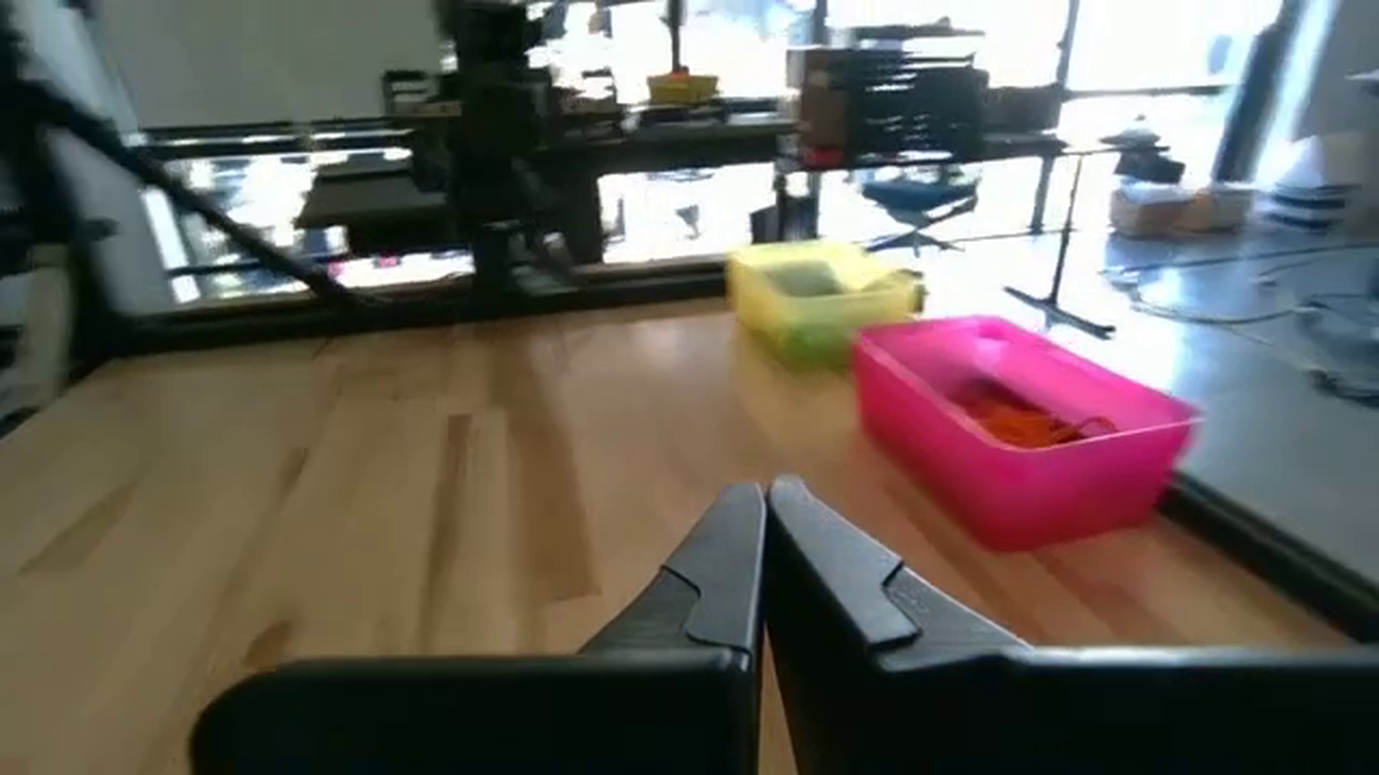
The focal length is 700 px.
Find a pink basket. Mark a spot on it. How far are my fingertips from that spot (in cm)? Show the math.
Where the fingertips would meet: at (771, 508), depth ~ 10.9 cm
Pink basket: at (1069, 491), depth ~ 35.5 cm
Ahead = object depth - fingertip depth = 35.5 - 10.9 = 24.6 cm
Right of the fingertips ~ 17.6 cm
Down from the fingertips ~ 3.4 cm
Distance = sqrt(ahead**2 + right**2 + down**2) = sqrt(24.6**2 + 17.6**2 + 3.4**2) = 30.4 cm
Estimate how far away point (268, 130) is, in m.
2.754
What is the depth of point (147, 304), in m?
0.699
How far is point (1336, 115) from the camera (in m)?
3.927
